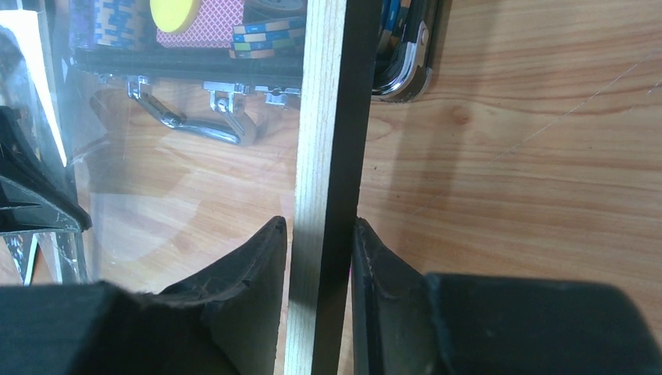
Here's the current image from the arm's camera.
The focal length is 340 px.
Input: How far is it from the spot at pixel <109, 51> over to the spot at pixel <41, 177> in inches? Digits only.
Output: 5.3
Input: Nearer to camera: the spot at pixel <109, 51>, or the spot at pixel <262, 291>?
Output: spot at pixel <262, 291>
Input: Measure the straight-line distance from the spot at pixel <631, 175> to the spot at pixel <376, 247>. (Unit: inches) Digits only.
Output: 3.5
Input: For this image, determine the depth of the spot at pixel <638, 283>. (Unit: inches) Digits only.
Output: 4.4
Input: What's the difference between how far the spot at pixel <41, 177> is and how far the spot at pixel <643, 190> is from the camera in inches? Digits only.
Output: 6.8
